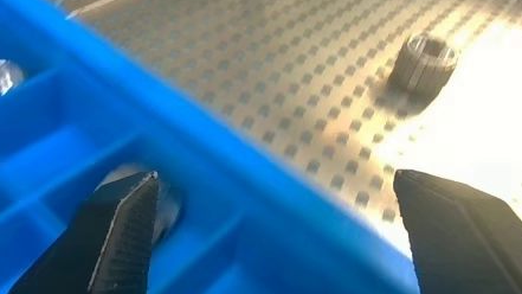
Is the roller more than 6.5 centimeters wide, edge to edge? Answer yes or no.
Answer: No.
how far away is the roller from the camera in this shot
Answer: About 27.3 centimeters.
